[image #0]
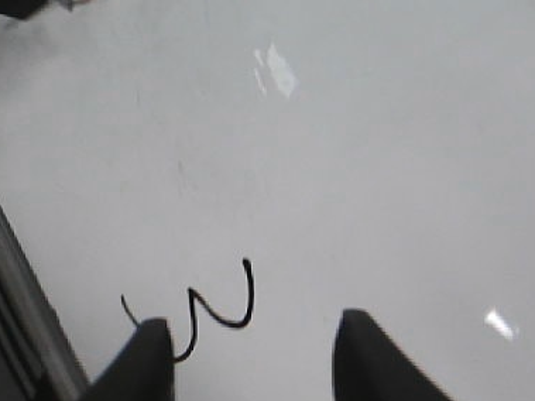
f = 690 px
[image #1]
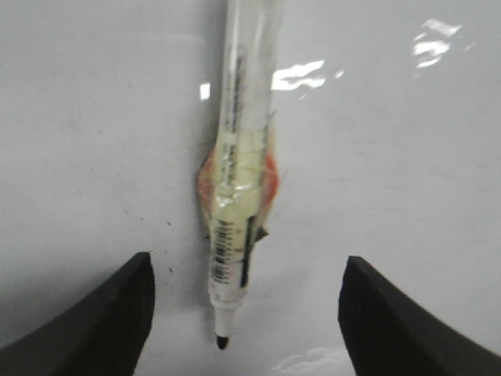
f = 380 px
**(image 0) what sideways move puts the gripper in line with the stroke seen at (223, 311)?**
1.7 centimeters to the left.

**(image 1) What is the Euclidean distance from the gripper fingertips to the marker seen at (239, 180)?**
3.2 centimeters from the fingertips.

